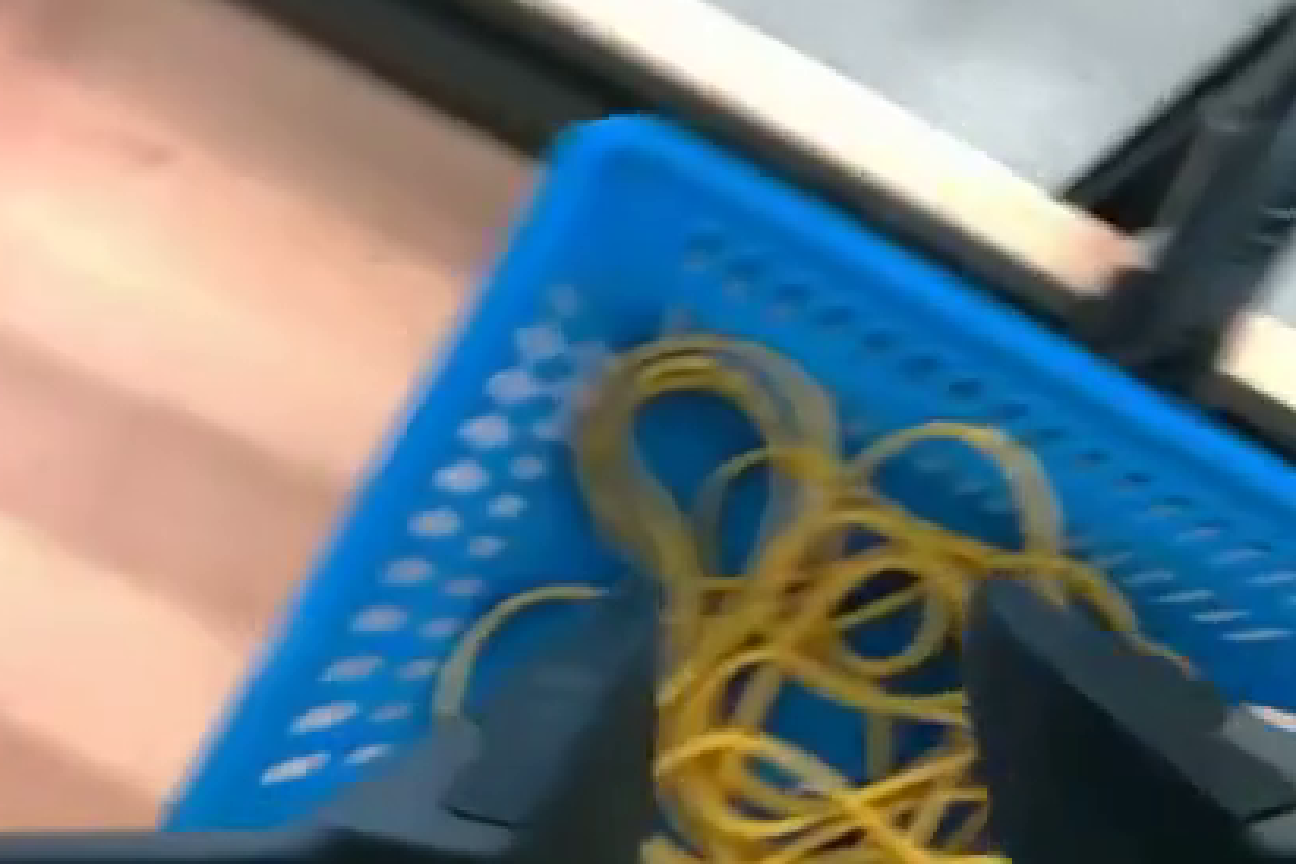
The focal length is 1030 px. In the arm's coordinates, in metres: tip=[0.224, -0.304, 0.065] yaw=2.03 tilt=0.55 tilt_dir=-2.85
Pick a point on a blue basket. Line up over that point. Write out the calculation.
Blue basket: at (458, 600)
Spot straight below the gripper: (754, 620)
Offset right in the picture ≈ -0.048 m
Offset up in the picture ≈ 0.002 m
Picture right, in the arm's axes = (cos(yaw), sin(yaw)) = (cos(2.03), sin(2.03)) = (-0.443, 0.896)
Picture up, in the arm's axes = (-sin(yaw), cos(yaw)) = (-0.896, -0.443)
Move = offset right × picture right + offset up × picture up = -0.048 × (-0.443, 0.896) + 0.002 × (-0.896, -0.443) = (0.019, -0.044) m
New position = tip + move = (0.224, -0.304) + (0.019, -0.044) = (0.243, -0.348) m
Distance to move = √(0.019² + (-0.044)²) = 0.048 m
Lined up already (within 0.02 m)? 0.048 ≥ 0.02, so no
